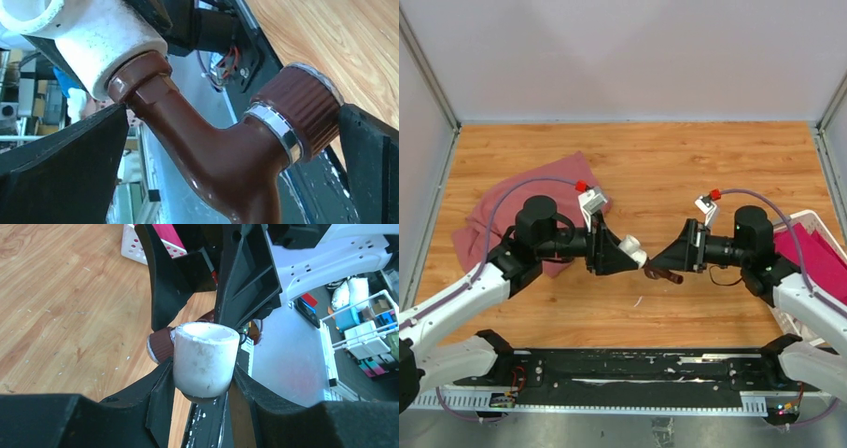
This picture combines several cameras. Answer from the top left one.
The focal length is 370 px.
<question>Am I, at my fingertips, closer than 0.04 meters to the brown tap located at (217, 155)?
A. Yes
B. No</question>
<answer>A</answer>
